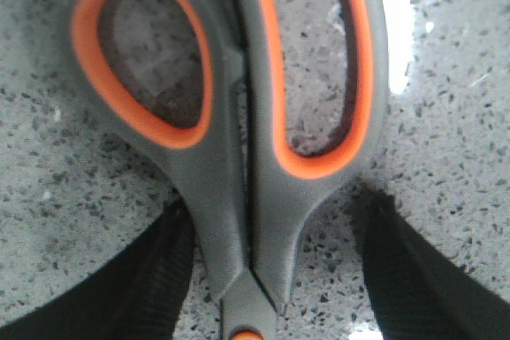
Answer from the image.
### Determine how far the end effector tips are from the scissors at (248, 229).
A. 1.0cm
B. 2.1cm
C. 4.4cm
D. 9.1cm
A

